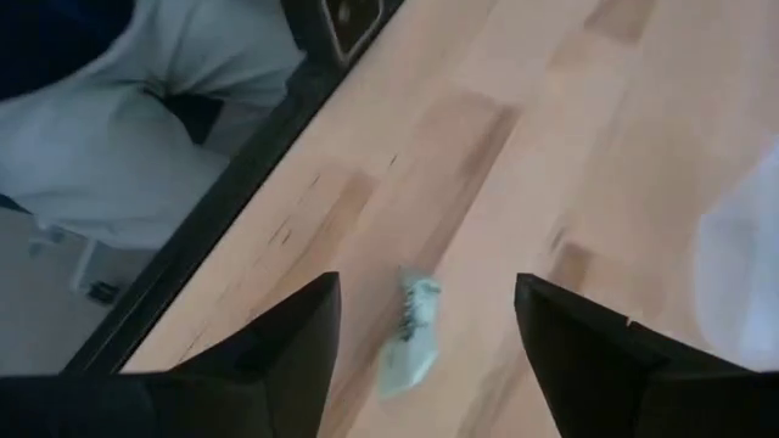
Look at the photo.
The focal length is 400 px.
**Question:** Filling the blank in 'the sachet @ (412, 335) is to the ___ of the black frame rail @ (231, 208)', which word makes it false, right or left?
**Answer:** left

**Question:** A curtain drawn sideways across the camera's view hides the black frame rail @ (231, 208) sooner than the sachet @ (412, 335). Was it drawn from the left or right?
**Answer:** left

